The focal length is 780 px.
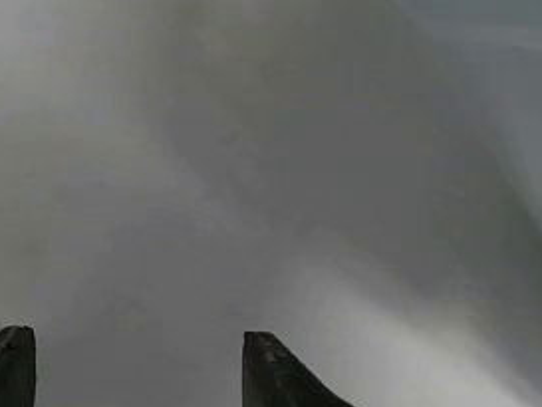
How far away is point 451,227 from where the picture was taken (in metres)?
0.27

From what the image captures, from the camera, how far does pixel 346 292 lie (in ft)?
0.78

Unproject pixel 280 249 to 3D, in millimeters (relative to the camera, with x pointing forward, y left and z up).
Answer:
(208, -2, -12)

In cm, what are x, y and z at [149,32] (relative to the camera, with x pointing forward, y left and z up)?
(16.0, 2.5, 3.5)

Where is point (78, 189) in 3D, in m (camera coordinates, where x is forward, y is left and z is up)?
(0.156, 0.039, 0.003)

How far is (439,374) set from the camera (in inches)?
11.56

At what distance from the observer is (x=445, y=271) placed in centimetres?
27.6

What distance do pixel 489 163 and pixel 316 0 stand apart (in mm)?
110

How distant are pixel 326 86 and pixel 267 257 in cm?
4.6

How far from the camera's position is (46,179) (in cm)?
15.0

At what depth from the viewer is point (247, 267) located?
0.20 meters

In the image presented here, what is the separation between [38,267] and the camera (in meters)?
0.15

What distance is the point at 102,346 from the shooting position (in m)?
0.17

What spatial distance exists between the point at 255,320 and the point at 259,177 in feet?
0.13

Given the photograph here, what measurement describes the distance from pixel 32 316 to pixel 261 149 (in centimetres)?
7.0

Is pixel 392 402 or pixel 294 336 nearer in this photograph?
pixel 294 336

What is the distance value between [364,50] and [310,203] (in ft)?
0.14

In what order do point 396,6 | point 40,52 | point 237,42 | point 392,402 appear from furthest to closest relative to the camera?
1. point 392,402
2. point 396,6
3. point 237,42
4. point 40,52

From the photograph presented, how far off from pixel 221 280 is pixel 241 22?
0.06 meters

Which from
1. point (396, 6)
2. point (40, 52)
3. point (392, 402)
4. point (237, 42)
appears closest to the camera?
point (40, 52)

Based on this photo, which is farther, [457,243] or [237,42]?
[457,243]

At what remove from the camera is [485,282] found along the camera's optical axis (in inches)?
11.82

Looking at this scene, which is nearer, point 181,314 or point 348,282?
point 181,314
